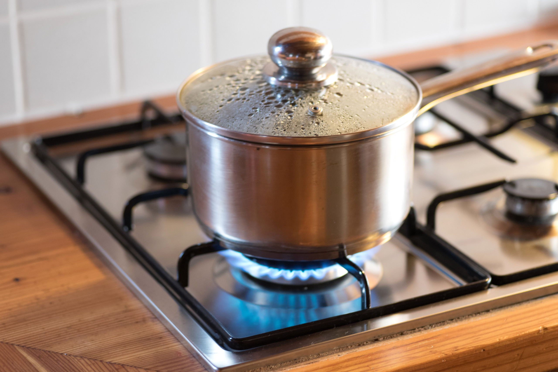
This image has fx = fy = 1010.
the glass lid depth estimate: 72.4 centimetres
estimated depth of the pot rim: 66.7 centimetres
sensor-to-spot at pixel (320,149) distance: 67.1 centimetres
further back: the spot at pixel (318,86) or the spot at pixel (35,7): The spot at pixel (35,7)
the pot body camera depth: 68.4 centimetres
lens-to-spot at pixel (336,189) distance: 68.8 centimetres
